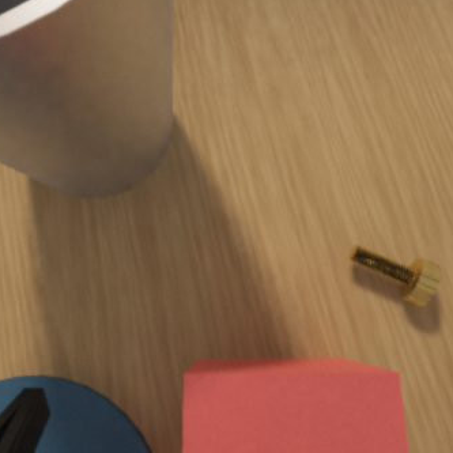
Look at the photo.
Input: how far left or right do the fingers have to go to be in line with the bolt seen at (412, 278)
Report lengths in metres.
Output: right by 0.048
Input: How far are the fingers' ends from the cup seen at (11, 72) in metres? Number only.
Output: 0.090
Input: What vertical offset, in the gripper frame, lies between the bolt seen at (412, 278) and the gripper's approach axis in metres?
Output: up by 0.008
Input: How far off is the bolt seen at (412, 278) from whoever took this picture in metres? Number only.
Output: 0.136
